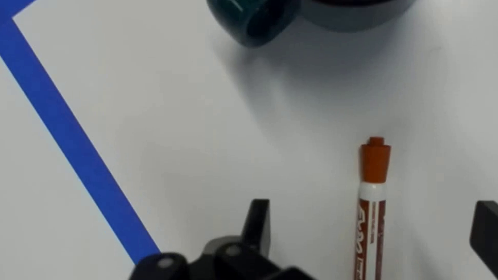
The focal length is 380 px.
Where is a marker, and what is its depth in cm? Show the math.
Location: (370, 232)
Opposite edges: (357, 217), (383, 218)
Size in the image = √((383 - 357)² + (218 - 217)²) = 26 px
True size ≈ 1.7 cm
Depth = focal length × true size / size in the image = 380 × 1.7 / 26 = 24.8 cm
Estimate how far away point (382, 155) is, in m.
0.238
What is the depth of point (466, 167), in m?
0.242
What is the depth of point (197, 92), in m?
0.255
